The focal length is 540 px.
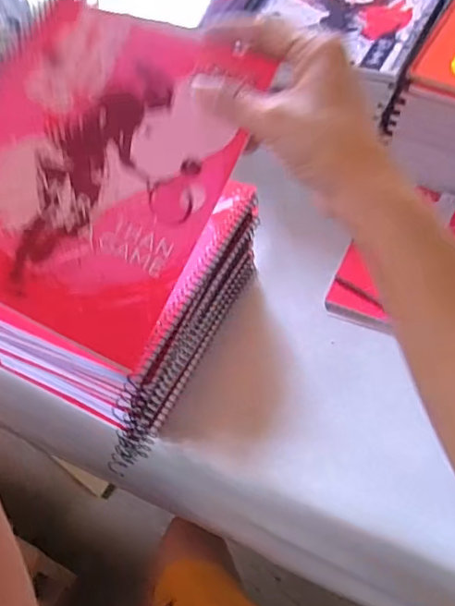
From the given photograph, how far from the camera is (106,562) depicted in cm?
97.4

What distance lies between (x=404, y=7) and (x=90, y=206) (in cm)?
41.7

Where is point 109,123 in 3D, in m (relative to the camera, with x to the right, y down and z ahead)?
(-0.070, -0.105, 0.320)

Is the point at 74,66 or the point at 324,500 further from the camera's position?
the point at 324,500

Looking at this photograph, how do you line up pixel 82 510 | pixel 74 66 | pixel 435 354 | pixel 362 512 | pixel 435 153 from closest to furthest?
pixel 435 354 → pixel 74 66 → pixel 362 512 → pixel 435 153 → pixel 82 510

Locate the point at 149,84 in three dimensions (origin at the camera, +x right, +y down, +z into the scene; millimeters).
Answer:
(-48, -131, 334)

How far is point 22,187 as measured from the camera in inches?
11.62

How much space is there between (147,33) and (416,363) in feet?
0.83

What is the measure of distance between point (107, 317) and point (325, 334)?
0.24m

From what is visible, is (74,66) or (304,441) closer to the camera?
(74,66)

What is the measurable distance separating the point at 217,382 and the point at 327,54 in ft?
0.83

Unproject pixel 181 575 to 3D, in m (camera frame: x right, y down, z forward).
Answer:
(-0.052, 0.306, 0.585)

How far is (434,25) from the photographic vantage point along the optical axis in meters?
0.55

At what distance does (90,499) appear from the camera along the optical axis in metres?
0.98

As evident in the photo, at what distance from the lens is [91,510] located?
3.223ft

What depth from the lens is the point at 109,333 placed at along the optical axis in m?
0.29

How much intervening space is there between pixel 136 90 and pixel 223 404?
0.782 ft

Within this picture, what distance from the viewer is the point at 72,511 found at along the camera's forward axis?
96.8 centimetres

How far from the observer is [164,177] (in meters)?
0.32

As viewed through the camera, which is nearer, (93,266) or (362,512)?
(93,266)

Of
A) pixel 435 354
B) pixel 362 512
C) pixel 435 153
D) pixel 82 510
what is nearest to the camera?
pixel 435 354

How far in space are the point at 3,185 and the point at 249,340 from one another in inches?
9.72

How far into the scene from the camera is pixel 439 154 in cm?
53.7
